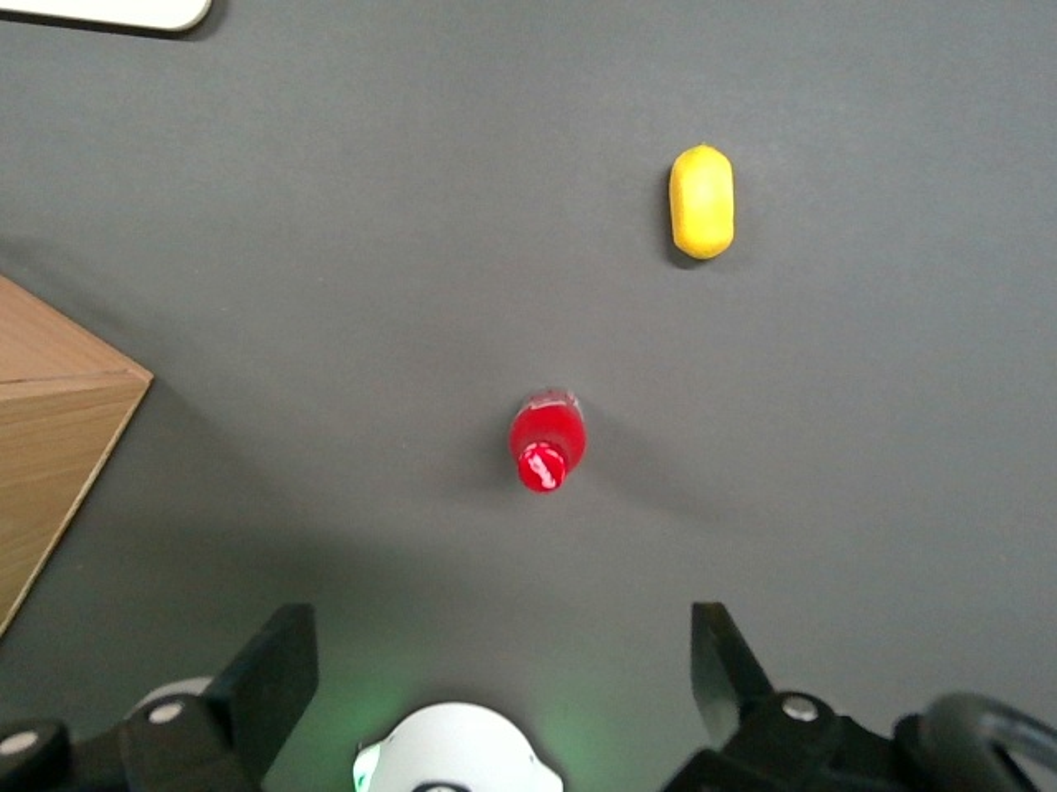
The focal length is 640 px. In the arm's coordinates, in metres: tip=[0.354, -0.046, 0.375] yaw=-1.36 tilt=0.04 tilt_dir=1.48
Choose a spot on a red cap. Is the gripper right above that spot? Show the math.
Red cap: at (540, 462)
Where the gripper would land: (533, 449)
Gap right in the image ≈ 0.004 m
Gap up in the image ≈ -0.007 m
Image right, in the arm's axes = (cos(yaw), sin(yaw)) = (cos(-1.36), sin(-1.36)) = (0.209, -0.978)
Image up, in the arm's axes = (-sin(yaw), cos(yaw)) = (0.978, 0.209)
Move = gap right × image right + gap up × image up = 0.004 × (0.209, -0.978) + (-0.007) × (0.978, 0.209) = (-0.006, -0.005) m
New position = tip + move = (0.354, -0.046) + (-0.006, -0.005) = (0.348, -0.051) m
Distance to move = √((-0.006)² + (-0.005)²) = 0.008 m
Lined up (within 0.02 m)? 0.008 < 0.02, so yes
